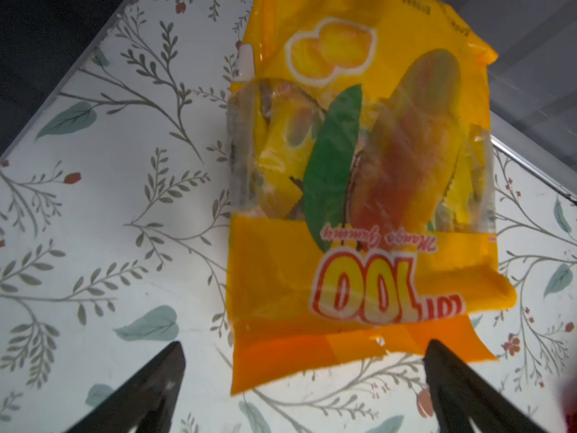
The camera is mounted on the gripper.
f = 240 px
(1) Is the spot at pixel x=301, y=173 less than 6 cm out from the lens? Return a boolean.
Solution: false
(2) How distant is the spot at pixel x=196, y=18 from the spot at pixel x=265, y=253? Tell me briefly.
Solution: From the spot at pixel x=265, y=253 to the spot at pixel x=196, y=18 it is 160 mm.
